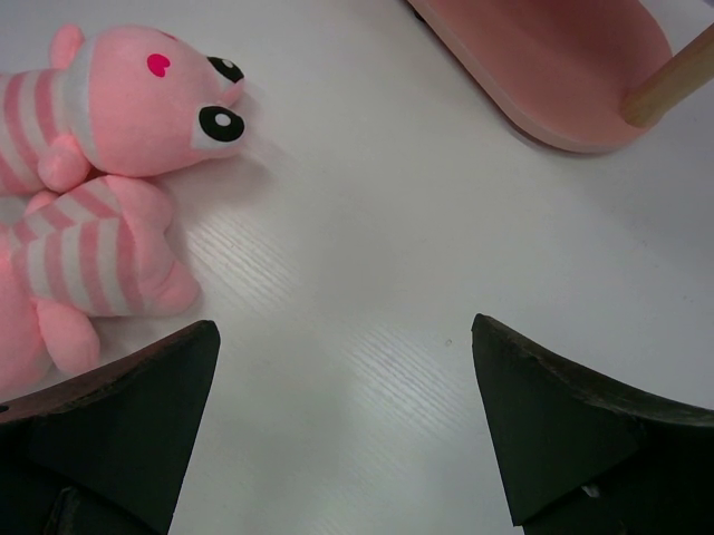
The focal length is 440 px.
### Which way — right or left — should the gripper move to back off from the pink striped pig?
right

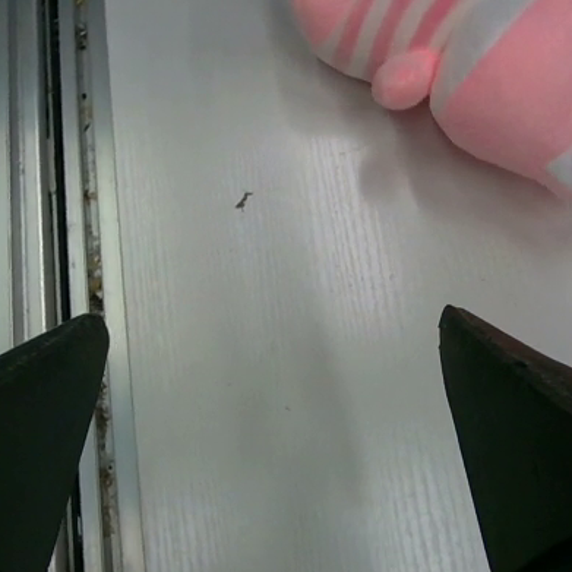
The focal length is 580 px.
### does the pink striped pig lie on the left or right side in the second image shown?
right

